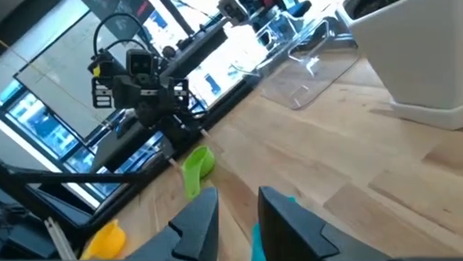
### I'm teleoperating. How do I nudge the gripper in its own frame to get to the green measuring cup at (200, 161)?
0.035 m left; 0.161 m down; 0.408 m forward

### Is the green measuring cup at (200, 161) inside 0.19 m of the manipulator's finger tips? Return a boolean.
false

